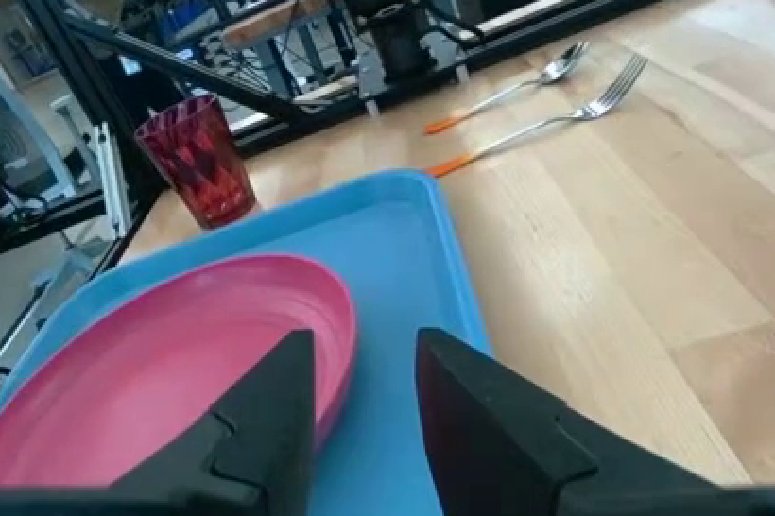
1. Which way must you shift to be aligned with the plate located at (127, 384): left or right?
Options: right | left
left
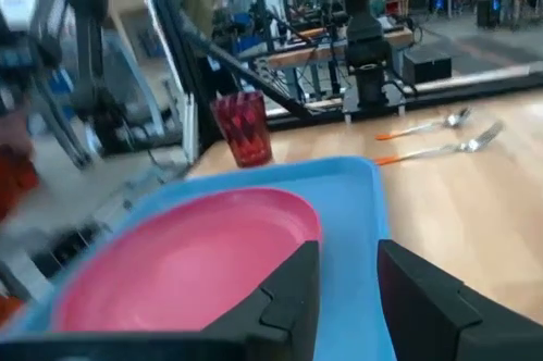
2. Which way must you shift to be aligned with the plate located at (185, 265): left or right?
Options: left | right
left
